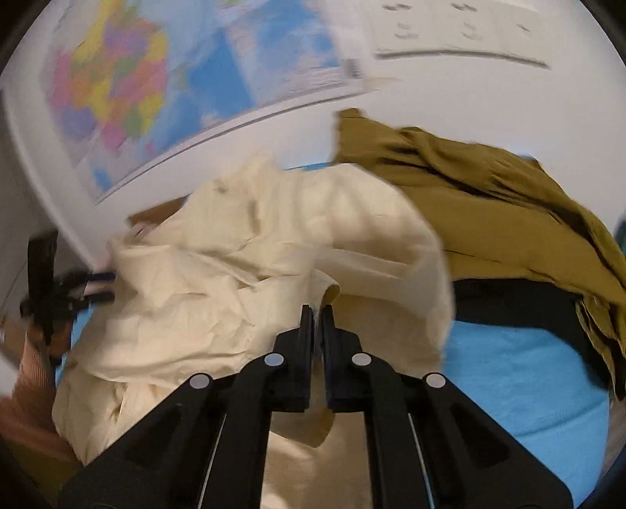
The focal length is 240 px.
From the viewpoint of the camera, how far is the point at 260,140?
366mm

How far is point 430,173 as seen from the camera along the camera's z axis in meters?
0.209

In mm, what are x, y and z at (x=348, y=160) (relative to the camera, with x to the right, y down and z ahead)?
(38, -101, 246)

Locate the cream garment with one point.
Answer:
(273, 255)

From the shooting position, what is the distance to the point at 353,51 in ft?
0.745

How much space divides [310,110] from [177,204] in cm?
41.0

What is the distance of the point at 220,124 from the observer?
1.162 feet

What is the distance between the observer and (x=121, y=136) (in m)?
0.396

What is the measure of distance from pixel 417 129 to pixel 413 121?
7.9 cm

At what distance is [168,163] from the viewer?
17.39 inches

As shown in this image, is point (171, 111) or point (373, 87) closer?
point (373, 87)

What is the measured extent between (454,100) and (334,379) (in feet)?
1.128

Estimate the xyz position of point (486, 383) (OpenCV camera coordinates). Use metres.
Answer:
(0.130, 0.097, 0.126)

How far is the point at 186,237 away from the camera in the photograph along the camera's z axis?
0.335m

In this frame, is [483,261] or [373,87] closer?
[483,261]

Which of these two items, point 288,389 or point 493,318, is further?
point 493,318

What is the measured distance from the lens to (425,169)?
0.215 m

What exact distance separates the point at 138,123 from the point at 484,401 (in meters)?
0.691
